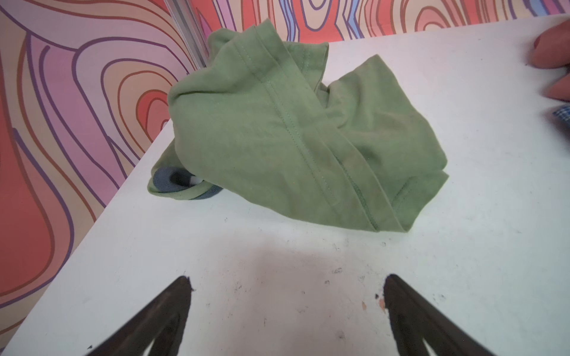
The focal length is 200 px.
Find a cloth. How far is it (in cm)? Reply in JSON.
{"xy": [333, 155], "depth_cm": 16.1}
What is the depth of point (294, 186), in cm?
16.7
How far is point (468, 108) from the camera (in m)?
0.23
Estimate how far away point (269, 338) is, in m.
0.14
